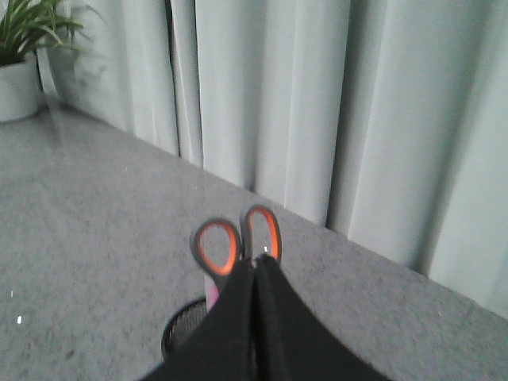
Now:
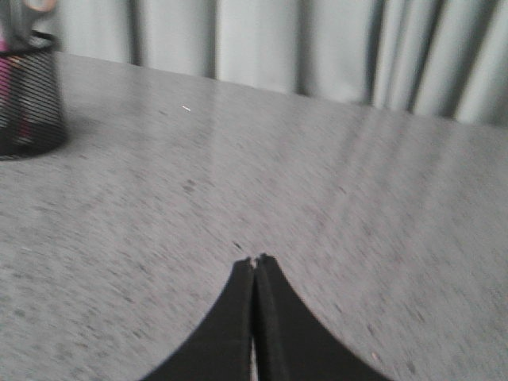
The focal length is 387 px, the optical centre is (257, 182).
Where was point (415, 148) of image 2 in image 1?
out of view
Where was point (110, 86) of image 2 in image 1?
[310, 282]
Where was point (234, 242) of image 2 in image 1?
out of view
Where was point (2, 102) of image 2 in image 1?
out of view
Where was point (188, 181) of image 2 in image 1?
out of view
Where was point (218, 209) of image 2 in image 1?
out of view
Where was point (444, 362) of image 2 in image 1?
out of view
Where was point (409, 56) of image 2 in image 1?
out of view
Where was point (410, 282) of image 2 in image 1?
out of view
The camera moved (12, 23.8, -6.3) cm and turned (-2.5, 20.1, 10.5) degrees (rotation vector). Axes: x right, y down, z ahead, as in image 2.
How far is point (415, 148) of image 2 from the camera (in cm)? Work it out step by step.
In image 1: out of view, so can't triangulate
Estimated depth: about 43.4 cm
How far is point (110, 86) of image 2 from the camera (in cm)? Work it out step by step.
In image 1: (310, 282)
Lens distortion: small
Corrected for the turn = (310, 282) rotated by (2.5, -20.1, -10.5) degrees = (190, 266)
Parallax in y = 266 - 86 = 180 px
Pixels from centre = 266 - 182 = 84 px
Depth = (focal length * move down - pixels from centre * move ahead) / parallax = (387 * 23.8 - 84 * (-6.3)) / 180 = (9210.6 - (-529.2)) / 180 = 9739.8 / 180 = 54.1 cm
